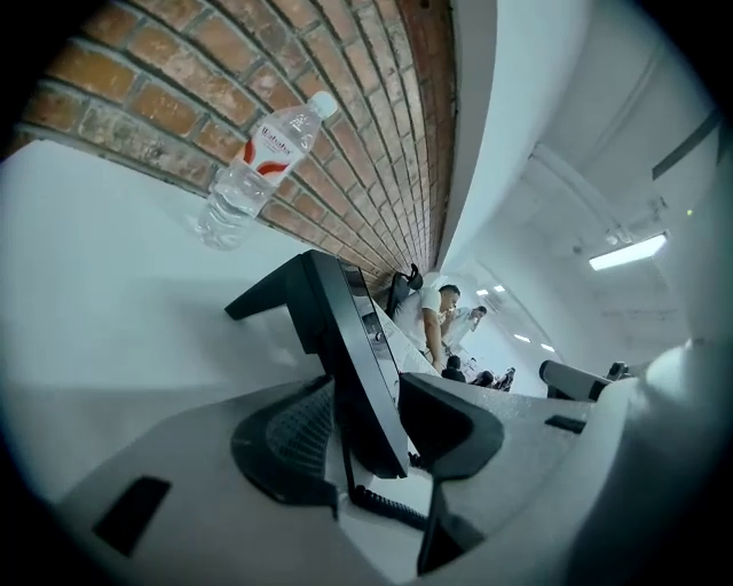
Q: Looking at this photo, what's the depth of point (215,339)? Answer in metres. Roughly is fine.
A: 0.11
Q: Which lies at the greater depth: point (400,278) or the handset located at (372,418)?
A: point (400,278)
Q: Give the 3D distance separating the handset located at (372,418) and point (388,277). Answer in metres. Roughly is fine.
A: 1.37
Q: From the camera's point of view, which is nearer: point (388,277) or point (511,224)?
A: point (388,277)
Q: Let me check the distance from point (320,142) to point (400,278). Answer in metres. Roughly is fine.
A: 1.10
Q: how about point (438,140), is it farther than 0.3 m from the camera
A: Yes.
